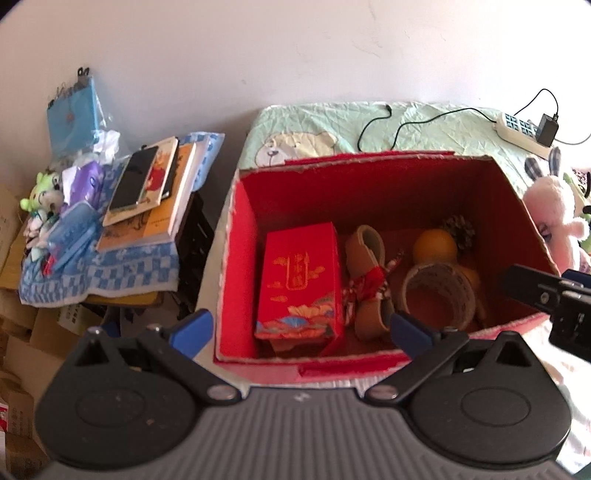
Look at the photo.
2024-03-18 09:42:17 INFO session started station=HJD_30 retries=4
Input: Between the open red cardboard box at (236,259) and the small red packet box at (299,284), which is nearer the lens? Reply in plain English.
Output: The nearer one is the open red cardboard box.
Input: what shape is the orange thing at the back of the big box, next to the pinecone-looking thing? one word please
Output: round
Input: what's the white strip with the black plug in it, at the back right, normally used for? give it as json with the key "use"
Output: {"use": "powering electrical devices"}
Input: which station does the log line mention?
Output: the log line gives the station as HJD_30.
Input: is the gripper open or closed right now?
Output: it's open
